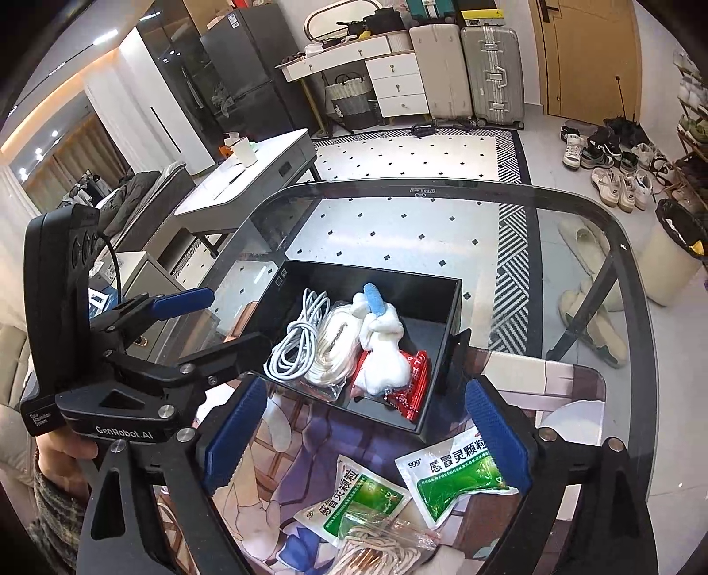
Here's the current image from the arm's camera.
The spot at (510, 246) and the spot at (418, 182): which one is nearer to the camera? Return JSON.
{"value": "spot at (418, 182)"}
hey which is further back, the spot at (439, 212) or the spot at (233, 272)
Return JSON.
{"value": "spot at (439, 212)"}
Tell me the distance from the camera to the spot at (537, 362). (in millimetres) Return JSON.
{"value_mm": 213}
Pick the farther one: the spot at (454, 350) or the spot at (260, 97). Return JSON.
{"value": "spot at (260, 97)"}
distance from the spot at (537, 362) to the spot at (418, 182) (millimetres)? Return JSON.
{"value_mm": 342}
